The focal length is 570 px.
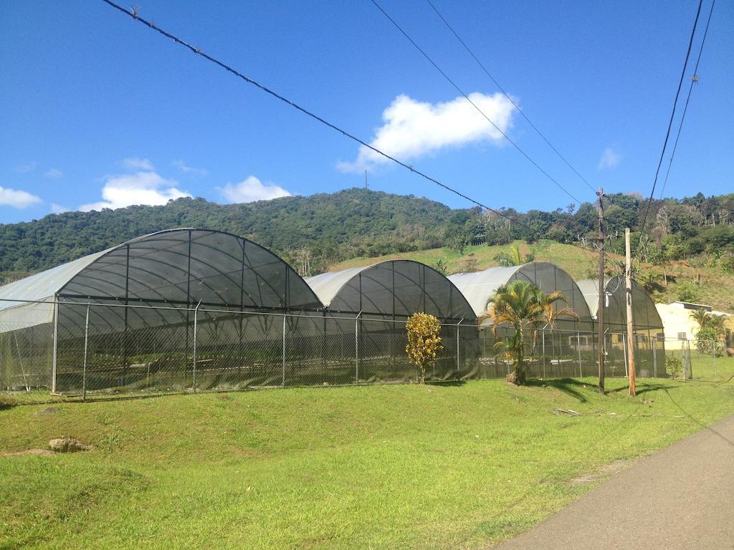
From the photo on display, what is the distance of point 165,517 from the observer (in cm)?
656

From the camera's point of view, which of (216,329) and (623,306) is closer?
(216,329)

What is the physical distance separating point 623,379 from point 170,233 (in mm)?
26885

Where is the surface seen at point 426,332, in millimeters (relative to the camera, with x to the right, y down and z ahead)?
(2105, 2054, 20469)

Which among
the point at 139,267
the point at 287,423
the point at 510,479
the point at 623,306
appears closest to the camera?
the point at 510,479

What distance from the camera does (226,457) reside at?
10148mm

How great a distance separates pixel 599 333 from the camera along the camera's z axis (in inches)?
971

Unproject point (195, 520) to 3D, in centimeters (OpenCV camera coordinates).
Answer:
(-193, 277, 648)

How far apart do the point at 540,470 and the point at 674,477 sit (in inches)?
77.8

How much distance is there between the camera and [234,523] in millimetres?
6387

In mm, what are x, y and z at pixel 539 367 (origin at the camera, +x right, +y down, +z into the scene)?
(8396, 4486, 28000)

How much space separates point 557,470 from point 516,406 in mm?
10217

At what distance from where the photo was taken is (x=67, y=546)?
18.2ft

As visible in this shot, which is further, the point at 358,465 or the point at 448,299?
the point at 448,299

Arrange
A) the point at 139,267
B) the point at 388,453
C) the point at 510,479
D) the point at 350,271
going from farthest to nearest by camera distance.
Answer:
the point at 350,271, the point at 139,267, the point at 388,453, the point at 510,479

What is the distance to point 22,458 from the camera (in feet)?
25.7

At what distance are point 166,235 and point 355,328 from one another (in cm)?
699

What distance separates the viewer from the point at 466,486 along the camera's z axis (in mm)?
8305

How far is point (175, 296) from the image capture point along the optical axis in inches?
710

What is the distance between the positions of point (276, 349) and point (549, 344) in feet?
54.1

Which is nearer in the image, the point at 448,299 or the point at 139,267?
the point at 139,267

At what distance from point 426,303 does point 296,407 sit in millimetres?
11585

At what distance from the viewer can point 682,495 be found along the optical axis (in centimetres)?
728
